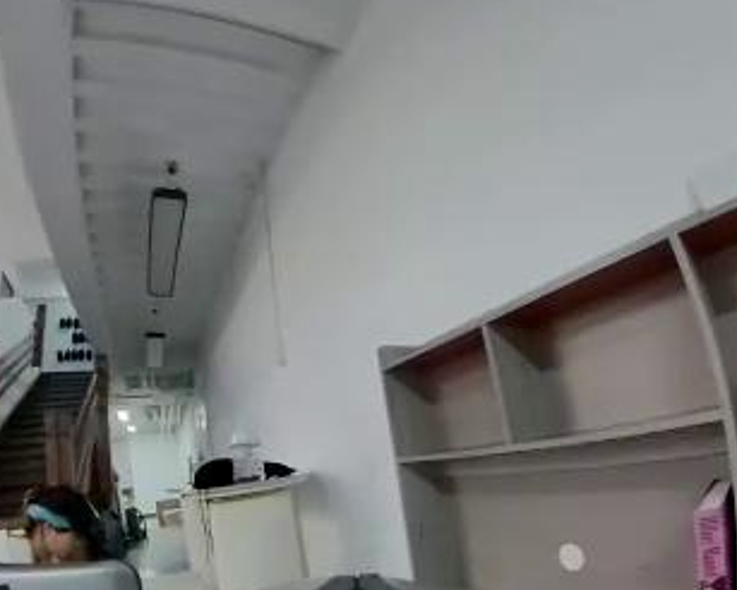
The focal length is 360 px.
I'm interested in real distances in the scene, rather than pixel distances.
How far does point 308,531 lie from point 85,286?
267.1cm

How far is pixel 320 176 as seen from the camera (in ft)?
5.135

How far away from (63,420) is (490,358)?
2.430 metres

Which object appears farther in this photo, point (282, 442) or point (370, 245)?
point (282, 442)

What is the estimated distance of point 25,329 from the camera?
14.939ft

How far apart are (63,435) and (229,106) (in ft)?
6.948

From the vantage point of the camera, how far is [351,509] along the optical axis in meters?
1.092

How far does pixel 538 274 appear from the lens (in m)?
0.662

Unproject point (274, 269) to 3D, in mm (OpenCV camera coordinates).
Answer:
(-497, -145, 1943)

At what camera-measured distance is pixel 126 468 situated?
11.699 feet

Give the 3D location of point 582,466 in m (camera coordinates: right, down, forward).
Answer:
(0.363, 0.266, 0.505)

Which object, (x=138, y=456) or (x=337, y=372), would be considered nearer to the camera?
(x=337, y=372)

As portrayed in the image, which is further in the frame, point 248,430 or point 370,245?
point 248,430

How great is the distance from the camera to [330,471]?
4.086ft

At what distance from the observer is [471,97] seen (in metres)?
0.868

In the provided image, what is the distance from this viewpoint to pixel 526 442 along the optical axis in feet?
1.614

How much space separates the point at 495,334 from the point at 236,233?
102.31 inches

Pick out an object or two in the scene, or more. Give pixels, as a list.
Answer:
- pink book (716,572)
